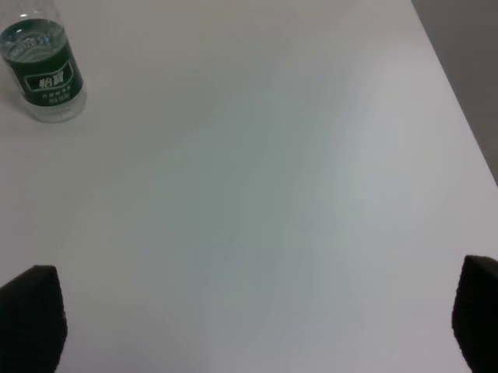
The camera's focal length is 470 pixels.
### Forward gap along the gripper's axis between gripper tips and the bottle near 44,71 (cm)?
32.4 cm.

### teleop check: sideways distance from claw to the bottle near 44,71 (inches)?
Left by 7.1 in.

